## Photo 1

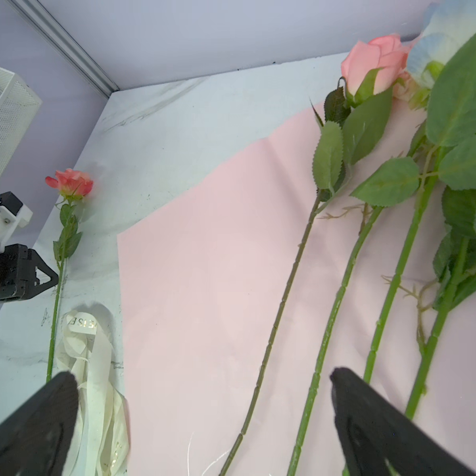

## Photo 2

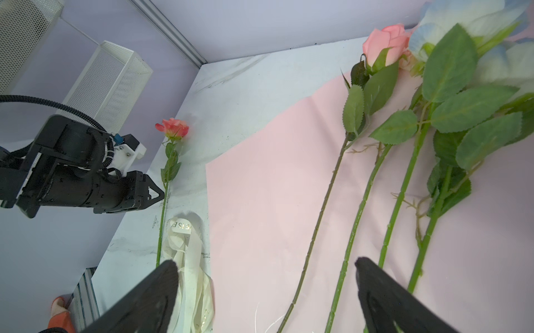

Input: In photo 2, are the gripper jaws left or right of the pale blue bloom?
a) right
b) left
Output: b) left
